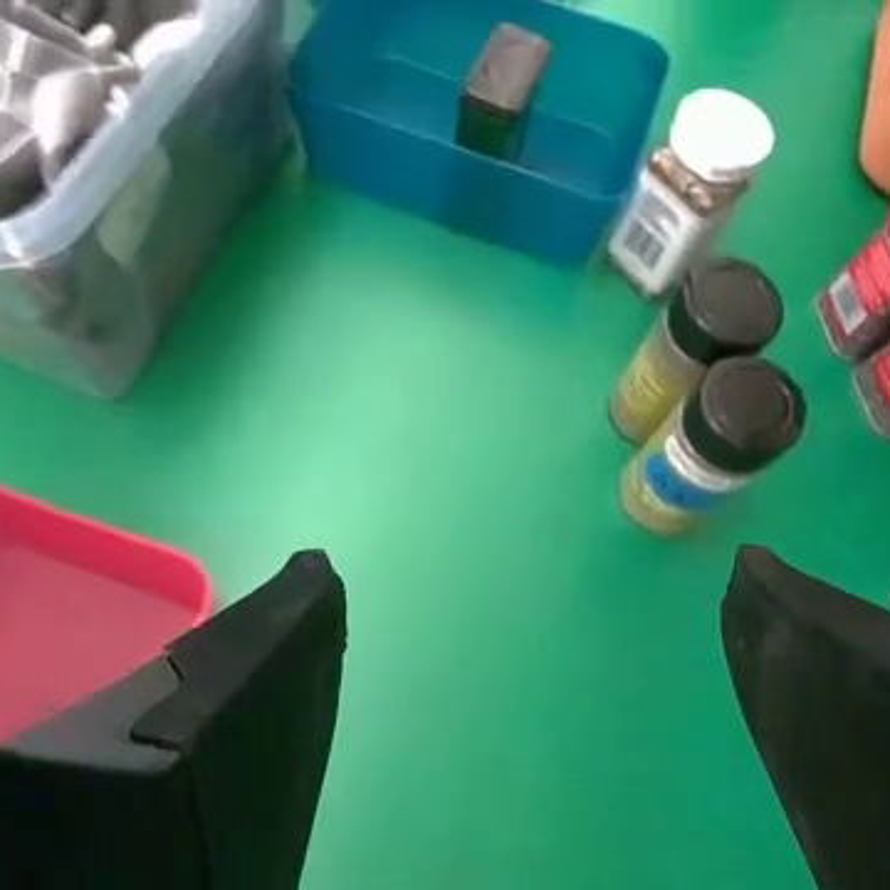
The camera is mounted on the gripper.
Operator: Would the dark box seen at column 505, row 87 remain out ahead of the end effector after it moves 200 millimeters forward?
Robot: Yes.
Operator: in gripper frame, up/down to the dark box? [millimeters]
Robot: 90 millimeters up.
